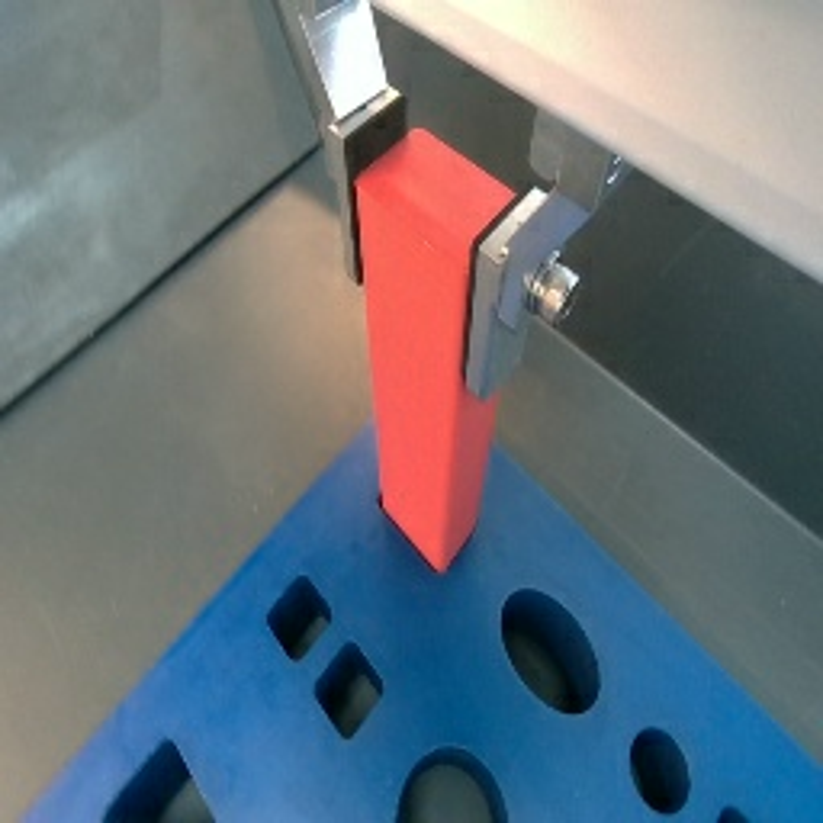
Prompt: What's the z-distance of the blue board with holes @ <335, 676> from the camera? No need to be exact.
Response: 22 cm.

